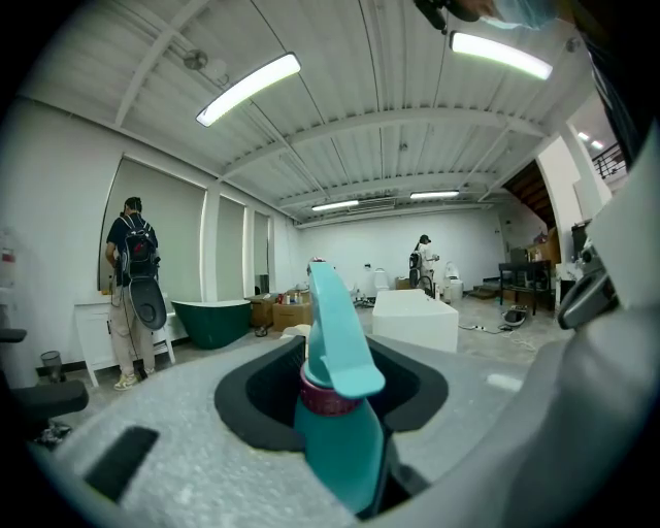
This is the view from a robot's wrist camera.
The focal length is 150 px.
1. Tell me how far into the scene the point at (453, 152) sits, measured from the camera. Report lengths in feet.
6.7
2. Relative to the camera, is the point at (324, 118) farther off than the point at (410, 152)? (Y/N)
N.
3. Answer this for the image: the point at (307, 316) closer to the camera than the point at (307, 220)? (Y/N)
Y.
